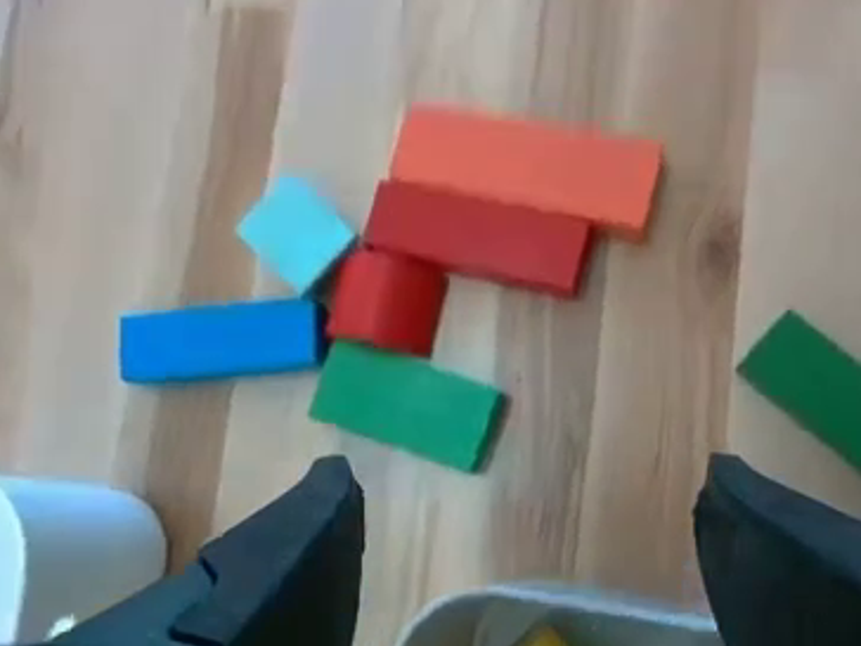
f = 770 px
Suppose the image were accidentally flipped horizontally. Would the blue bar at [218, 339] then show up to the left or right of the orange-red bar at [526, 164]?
Right
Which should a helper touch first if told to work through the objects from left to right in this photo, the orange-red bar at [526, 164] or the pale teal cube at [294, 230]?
The pale teal cube
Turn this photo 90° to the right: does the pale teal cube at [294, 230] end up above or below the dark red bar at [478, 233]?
Above
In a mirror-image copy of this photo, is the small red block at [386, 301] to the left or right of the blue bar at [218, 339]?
Left
